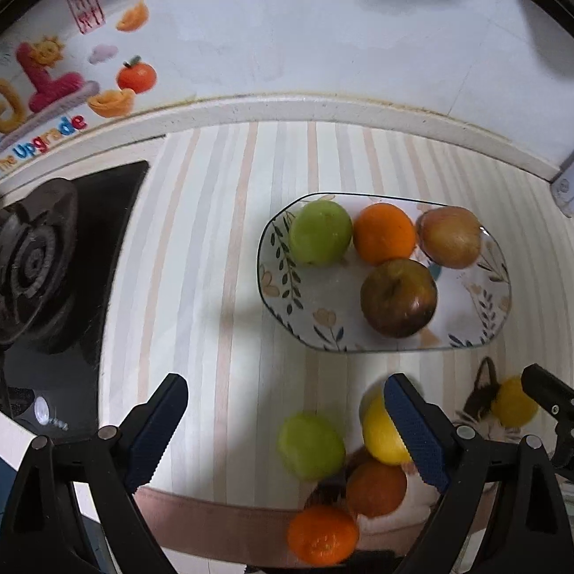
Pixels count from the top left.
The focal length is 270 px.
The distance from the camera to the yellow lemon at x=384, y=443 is 17 centimeters.
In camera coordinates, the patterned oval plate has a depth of 24 centimeters.
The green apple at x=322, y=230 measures 5 centimeters across.
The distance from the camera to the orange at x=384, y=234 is 21 centimeters.
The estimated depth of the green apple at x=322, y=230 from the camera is 21 centimeters.
